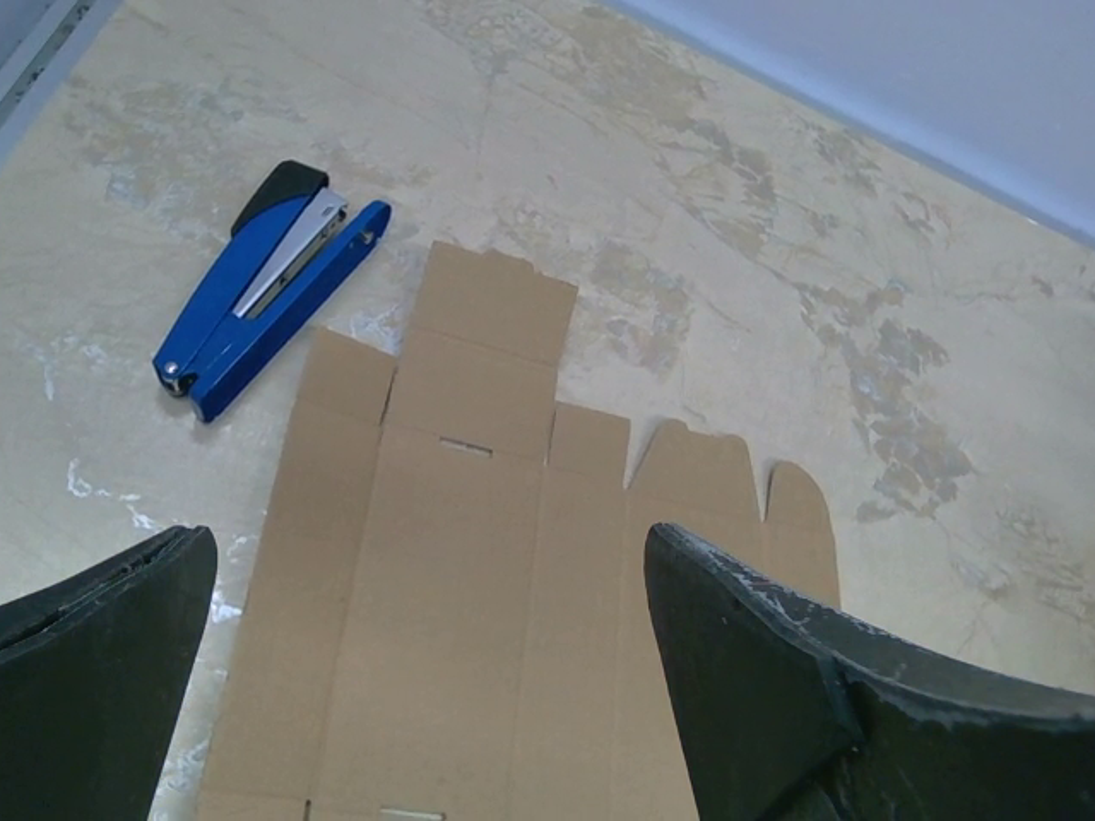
direct distance the blue stapler at pixel (290, 257)–the brown cardboard paper box at pixel (445, 685): 23 cm
breadth of the blue stapler: 5 cm
